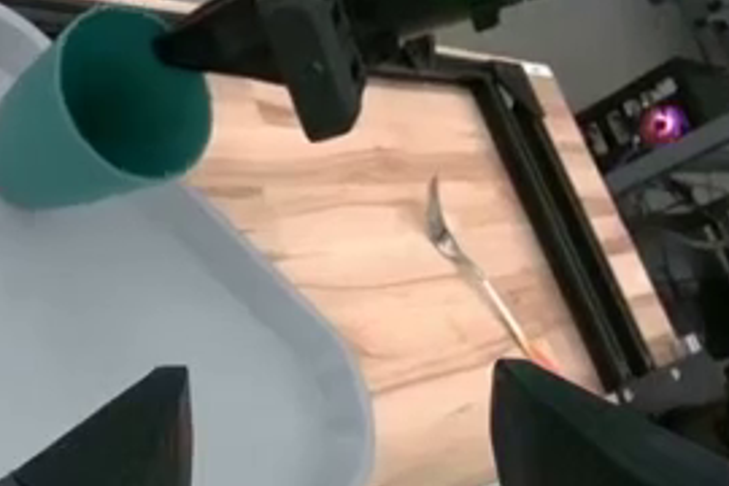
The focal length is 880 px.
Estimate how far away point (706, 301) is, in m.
2.798
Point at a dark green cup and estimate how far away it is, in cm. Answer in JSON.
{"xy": [68, 160], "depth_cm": 38.0}
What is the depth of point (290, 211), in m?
0.583
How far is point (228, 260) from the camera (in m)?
0.508
